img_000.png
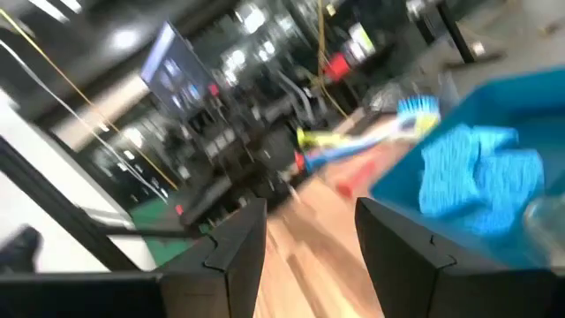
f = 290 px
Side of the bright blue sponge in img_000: right.
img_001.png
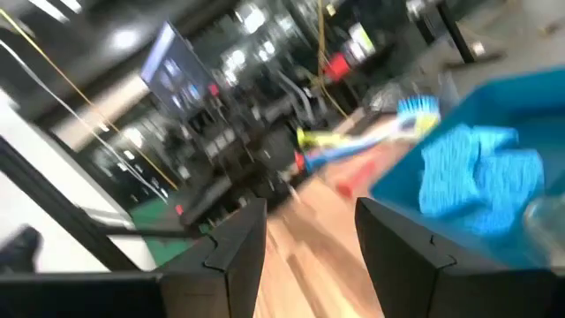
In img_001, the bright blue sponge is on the right.
